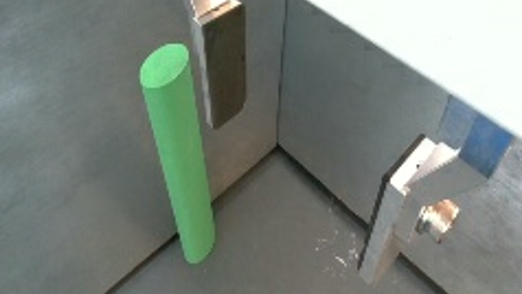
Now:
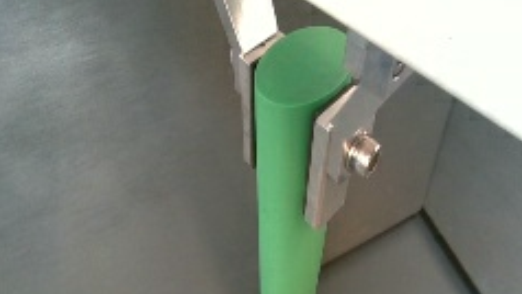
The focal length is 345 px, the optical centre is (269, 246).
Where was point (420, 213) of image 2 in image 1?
[276, 148]
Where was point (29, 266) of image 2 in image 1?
[10, 244]
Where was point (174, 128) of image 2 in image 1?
[96, 128]
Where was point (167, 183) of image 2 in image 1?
[99, 165]
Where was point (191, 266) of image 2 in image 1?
[126, 218]
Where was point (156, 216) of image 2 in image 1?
[95, 189]
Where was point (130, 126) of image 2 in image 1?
[66, 133]
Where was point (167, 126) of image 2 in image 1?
[92, 128]
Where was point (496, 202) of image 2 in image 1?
[315, 121]
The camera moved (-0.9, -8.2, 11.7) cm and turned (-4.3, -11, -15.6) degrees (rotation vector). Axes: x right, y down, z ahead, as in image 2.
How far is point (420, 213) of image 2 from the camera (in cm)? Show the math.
Same point in image 1: (276, 148)
Lens distortion: small, but non-square pixels can throw off triangulation
Depth by eye ≈ 28.3 cm
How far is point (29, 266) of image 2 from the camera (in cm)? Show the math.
Same point in image 1: (10, 244)
Lens distortion: small
With the camera's turn undone = (10, 244) rotated by (4.3, 11, 15.6) degrees = (111, 166)
Parallax in y = 166 − 266 = -100 px
Pixels from centre = 166 − 246 = -80 px
Depth = (focal length × move down − pixels from centre × move ahead) ÷ parallax = (345 × (-8.2) − (-80) × 11.7) ÷ (-100) = (-2829 − (-936)) ÷ (-100) = -1893 ÷ (-100) = 18.9 cm
